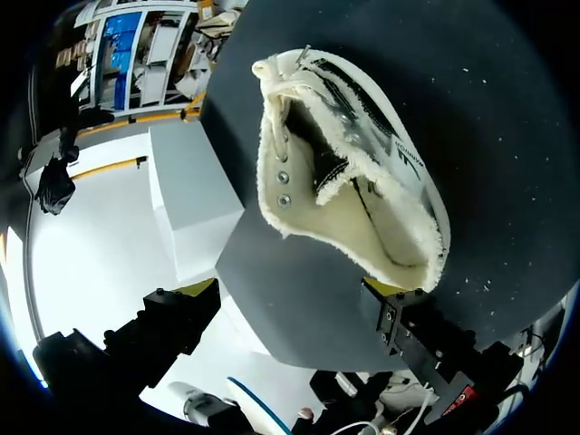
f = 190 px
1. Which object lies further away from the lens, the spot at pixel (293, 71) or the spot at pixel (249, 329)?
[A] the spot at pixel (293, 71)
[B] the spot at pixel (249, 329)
[B] the spot at pixel (249, 329)
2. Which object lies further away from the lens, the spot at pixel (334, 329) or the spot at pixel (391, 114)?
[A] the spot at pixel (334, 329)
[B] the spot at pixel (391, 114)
[A] the spot at pixel (334, 329)
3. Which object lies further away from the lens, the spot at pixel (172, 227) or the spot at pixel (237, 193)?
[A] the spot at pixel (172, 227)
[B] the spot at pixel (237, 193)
[B] the spot at pixel (237, 193)
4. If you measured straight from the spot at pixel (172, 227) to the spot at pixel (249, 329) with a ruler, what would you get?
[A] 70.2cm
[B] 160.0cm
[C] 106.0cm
[C] 106.0cm
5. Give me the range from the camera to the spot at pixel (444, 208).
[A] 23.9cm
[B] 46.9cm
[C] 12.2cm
[C] 12.2cm
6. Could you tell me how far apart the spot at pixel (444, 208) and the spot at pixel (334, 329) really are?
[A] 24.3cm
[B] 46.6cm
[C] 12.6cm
[A] 24.3cm
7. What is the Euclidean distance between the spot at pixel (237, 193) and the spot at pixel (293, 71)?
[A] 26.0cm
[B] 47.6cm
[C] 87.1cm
[A] 26.0cm
